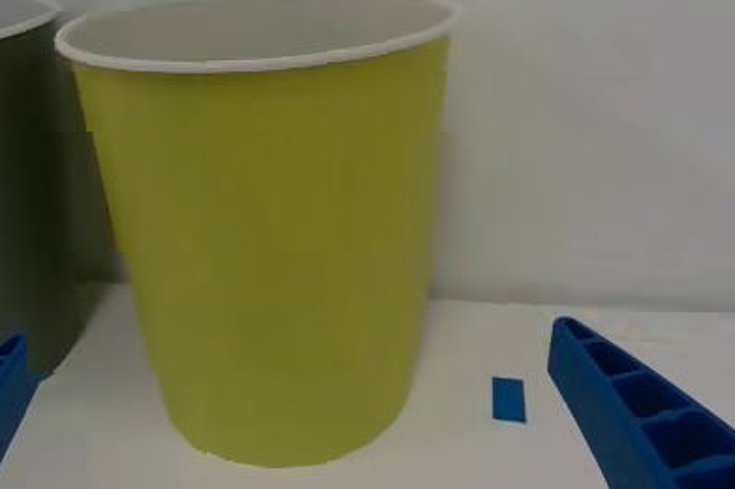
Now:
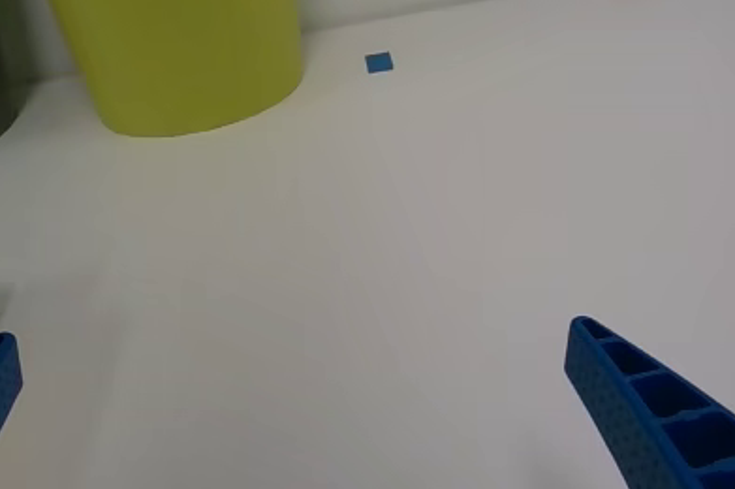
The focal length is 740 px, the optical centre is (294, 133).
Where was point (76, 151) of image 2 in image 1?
[121, 450]
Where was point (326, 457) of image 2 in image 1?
out of view
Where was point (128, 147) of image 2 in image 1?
[181, 470]
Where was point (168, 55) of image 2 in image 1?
[250, 389]
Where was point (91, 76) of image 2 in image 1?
[158, 364]
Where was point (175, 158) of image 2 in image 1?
out of view
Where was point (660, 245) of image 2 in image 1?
out of view
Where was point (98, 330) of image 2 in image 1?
out of view
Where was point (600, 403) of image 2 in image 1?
on the gripper
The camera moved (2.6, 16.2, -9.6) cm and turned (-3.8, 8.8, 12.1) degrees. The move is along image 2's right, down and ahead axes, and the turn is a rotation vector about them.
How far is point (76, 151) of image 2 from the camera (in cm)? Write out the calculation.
Same point in image 1: (121, 450)
Lens distortion: small
With the camera's turn undone = (121, 450) rotated by (3.8, -8.8, -12.1) degrees = (71, 447)
Disparity in y = 447 - 151 = 296 px
Pixels from centre = 447 - 133 = 314 px
Depth = (focal length * move down - pixels from centre * move ahead) / disparity = (740 * 16.2 - 314 * (-9.6)) / 296 = (11988 - (-3014.4)) / 296 = 15002.4 / 296 = 50.7 cm
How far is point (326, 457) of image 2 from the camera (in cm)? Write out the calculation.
Same point in image 1: out of view, so can't triangulate
Depth by eye: about 23.9 cm
